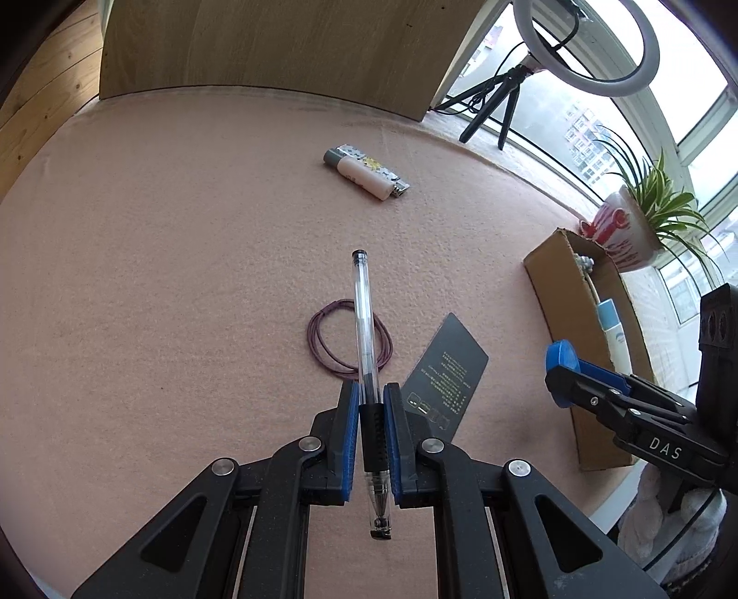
Depth of the surface at (151, 315) from the viewer? I need it in millimeters.
Answer: 135
what depth is the surface at (435, 149) at
I need it in millimeters.
Answer: 335
Could you figure out which of the surface at (158, 471) and the surface at (318, 283) is farther away?
Answer: surface at (318, 283)
I want the one farther from the camera, the surface at (556, 287) or the surface at (176, 234).
Answer: surface at (556, 287)
From this vantage point, how far off is the surface at (268, 241)? I need it in millimeters.
Answer: 185
